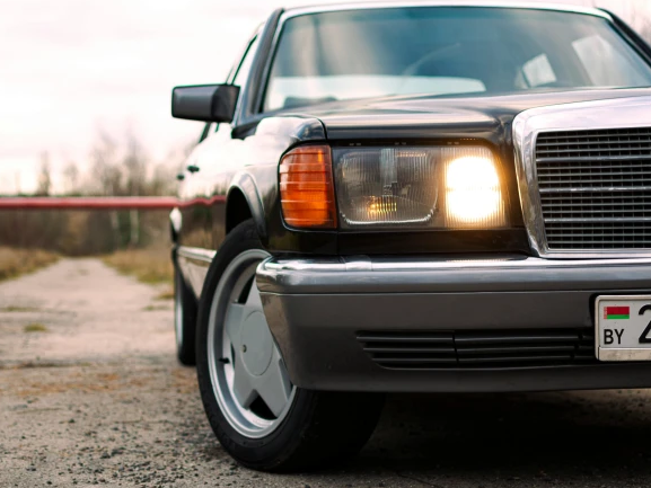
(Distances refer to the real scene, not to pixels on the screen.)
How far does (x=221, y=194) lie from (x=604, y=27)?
1.93m

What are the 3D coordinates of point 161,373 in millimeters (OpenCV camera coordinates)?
(-864, 685, 5101)

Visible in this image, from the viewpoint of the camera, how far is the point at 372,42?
4.00m

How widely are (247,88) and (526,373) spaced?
197cm

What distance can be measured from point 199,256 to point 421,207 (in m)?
1.98

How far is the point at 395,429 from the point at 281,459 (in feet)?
2.74

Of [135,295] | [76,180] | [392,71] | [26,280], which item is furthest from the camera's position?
[76,180]

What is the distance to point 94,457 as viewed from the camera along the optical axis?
3.22 meters

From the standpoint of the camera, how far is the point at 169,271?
17119mm

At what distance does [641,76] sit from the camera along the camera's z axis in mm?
4010

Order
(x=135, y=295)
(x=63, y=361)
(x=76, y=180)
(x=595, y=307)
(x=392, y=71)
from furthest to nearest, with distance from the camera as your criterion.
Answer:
(x=76, y=180) → (x=135, y=295) → (x=63, y=361) → (x=392, y=71) → (x=595, y=307)

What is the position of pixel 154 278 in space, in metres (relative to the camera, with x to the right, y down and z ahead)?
(-2.88, 0.59, 16.24)

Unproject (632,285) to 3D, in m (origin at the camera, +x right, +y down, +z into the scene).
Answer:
(0.78, 0.11, 2.50)

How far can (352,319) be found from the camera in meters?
2.54

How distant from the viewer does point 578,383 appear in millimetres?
2560

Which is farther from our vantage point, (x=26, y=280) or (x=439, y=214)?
(x=26, y=280)

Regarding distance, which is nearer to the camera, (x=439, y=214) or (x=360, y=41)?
(x=439, y=214)

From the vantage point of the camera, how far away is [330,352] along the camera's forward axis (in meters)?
2.59

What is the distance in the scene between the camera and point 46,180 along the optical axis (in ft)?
161

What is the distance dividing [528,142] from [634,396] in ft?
7.01

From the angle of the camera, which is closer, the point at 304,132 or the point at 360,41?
the point at 304,132

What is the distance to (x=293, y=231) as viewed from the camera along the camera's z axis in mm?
2686

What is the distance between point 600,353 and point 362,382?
0.62 metres
